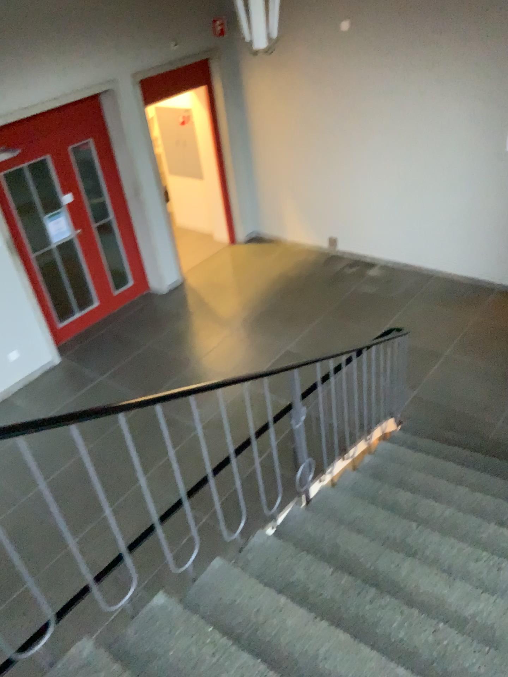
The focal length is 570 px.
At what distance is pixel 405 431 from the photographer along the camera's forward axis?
440cm

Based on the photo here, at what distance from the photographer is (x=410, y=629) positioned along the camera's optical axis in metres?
2.16

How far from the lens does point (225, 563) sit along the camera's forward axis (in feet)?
7.84

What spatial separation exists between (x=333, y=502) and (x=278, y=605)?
1031 mm

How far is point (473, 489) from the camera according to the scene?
3479 millimetres

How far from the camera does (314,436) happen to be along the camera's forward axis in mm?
4320

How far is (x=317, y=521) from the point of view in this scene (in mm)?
2896

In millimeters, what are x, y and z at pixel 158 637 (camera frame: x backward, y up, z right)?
(-1919, -1036, -318)

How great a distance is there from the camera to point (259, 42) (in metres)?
4.18

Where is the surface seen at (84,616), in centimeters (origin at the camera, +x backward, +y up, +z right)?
(-288, -145, -85)

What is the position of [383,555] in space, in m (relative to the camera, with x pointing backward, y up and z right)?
(-2.66, -1.05, 0.61)

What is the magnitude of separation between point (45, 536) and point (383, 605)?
2547 mm

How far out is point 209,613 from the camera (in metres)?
2.17

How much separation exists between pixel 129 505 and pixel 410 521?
6.89 feet

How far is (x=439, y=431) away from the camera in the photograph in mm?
4434

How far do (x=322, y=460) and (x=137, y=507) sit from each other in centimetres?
141
